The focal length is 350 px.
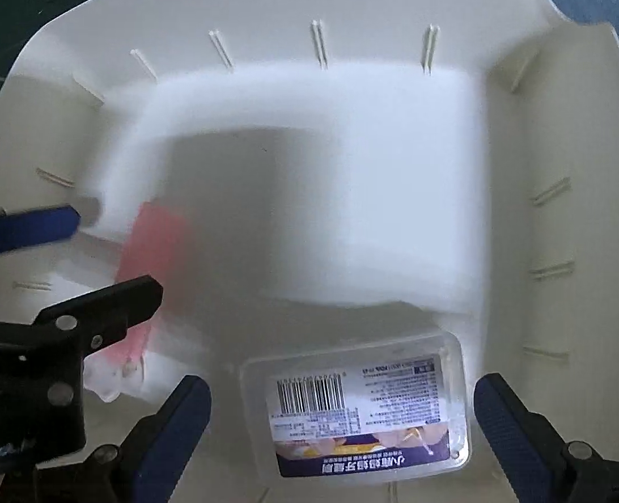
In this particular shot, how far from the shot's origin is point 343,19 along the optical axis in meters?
0.142

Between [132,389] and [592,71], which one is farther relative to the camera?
[132,389]

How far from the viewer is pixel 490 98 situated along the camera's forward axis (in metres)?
0.159

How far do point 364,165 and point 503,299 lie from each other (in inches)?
3.61

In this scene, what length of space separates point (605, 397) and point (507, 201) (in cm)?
10.2

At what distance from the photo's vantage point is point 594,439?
8.0cm

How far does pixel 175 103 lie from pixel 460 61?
0.546 ft

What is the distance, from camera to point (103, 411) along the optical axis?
16.8 cm

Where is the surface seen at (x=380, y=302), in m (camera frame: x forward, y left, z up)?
(0.152, -0.032, -0.023)

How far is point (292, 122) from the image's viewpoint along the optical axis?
0.176 meters

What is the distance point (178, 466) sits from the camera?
0.081 m

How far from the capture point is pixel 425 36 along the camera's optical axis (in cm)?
14.3

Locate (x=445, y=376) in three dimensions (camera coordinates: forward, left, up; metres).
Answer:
(0.112, -0.048, -0.044)

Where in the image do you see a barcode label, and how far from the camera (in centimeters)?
[360,412], 11.4 centimeters

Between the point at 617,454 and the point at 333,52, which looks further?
the point at 333,52

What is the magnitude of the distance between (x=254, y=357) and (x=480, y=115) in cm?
16.8

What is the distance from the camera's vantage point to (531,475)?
0.058m

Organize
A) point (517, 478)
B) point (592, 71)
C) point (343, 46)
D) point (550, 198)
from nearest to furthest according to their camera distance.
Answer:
point (517, 478) → point (592, 71) → point (550, 198) → point (343, 46)
